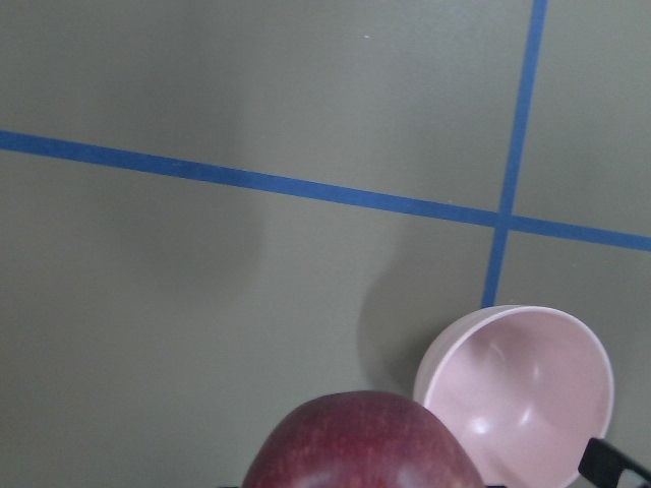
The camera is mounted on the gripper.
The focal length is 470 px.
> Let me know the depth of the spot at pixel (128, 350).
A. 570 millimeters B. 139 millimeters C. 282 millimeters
C.
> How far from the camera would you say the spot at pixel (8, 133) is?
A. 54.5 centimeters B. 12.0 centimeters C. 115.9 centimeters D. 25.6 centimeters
D.
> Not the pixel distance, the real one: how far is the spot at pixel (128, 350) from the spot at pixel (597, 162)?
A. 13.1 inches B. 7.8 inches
A.
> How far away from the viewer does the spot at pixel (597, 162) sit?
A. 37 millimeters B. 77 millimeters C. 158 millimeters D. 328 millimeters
D.
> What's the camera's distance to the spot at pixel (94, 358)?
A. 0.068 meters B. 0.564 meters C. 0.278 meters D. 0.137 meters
C.
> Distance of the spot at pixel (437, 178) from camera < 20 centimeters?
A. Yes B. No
B.
